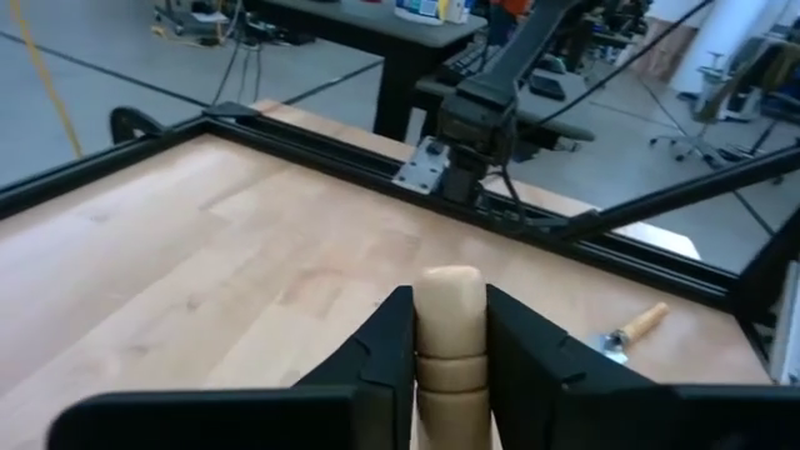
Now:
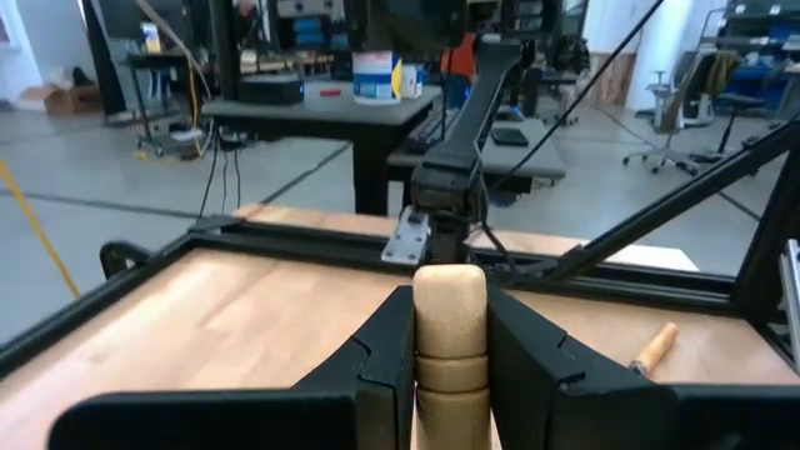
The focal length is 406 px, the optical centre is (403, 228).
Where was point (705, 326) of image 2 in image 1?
[694, 313]
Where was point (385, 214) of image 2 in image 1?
[402, 140]
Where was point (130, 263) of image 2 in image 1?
[139, 133]
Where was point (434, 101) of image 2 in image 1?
[476, 33]
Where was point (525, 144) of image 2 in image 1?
[561, 98]
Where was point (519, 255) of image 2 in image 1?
[530, 208]
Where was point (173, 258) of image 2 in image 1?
[183, 137]
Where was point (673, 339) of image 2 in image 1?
[660, 318]
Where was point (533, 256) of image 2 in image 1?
[543, 212]
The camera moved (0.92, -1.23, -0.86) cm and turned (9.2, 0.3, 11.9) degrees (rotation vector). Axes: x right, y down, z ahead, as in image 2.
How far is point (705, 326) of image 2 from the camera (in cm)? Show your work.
In image 1: (694, 313)
Lens distortion: small
Without the rotation = (694, 313) rotated by (-9.2, -0.3, -11.9) degrees = (719, 318)
Parallax in x = 719 - 705 = 14 px
Pixels from centre = 719 - 403 = 316 px
Depth = (focal length * move right - pixels from centre * move ahead) / parallax = (406 * 0.92 - 316 * (-0.86)) / 14 = (373.52 - (-271.76)) / 14 = 645.28 / 14 = 46.1 cm
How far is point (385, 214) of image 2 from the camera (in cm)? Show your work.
In image 1: (402, 140)
Lens distortion: small
Without the rotation = (402, 140) rotated by (-9.2, -0.3, -11.9) degrees = (389, 208)
Parallax in y = 208 - 214 = -6 px, too small to triangulate
Depth: about 91.3 cm
